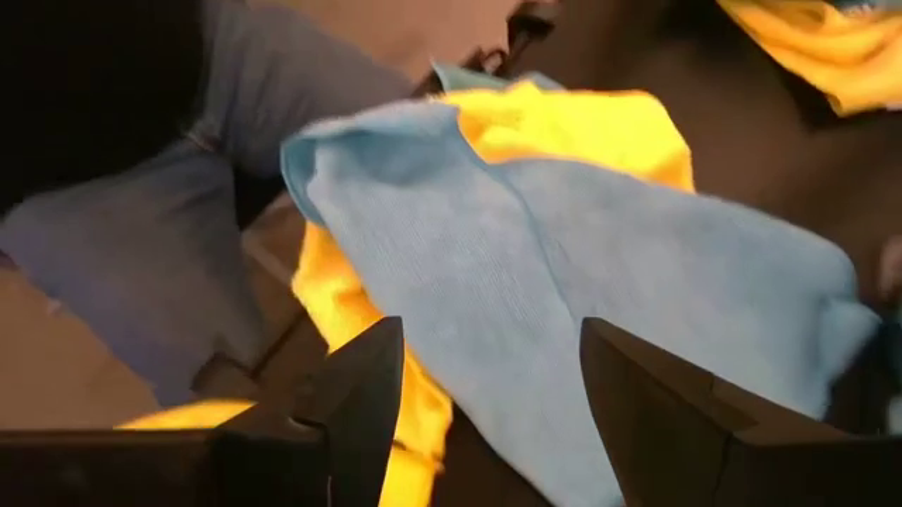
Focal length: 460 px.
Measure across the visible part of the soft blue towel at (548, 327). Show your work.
True size ≈ 16.3 cm
Endpoints: (504, 457), (602, 171)
Apparent size = √((602 − 504)² + (457 − 171)²) = 302 px
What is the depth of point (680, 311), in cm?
25.3
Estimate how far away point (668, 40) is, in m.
0.366
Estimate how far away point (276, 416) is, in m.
0.060
